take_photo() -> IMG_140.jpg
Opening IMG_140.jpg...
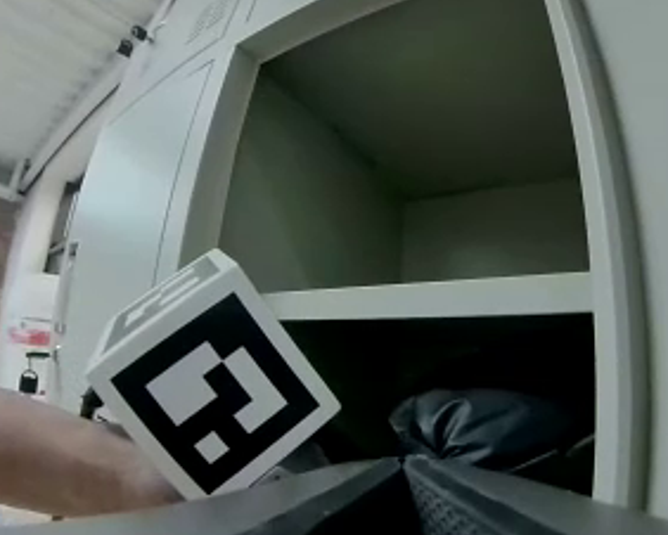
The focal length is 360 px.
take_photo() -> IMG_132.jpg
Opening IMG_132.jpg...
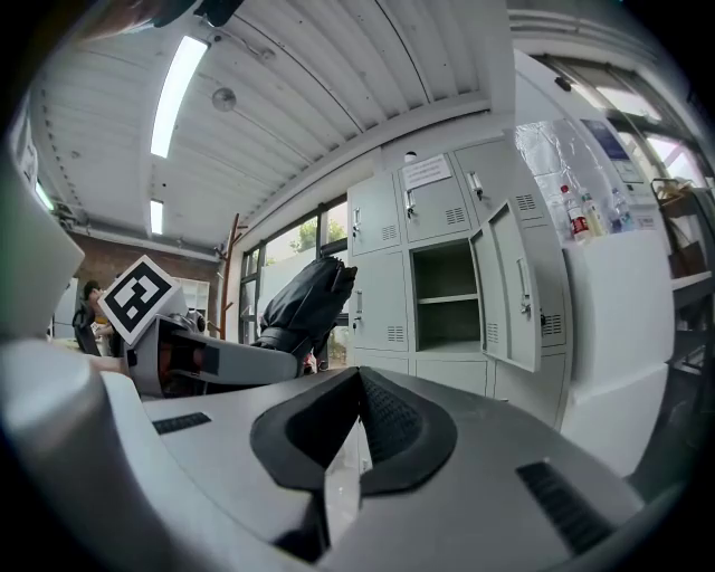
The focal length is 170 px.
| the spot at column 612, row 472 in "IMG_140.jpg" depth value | 8 cm |
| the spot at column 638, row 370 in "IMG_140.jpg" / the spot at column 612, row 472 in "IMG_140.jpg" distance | 3 cm |
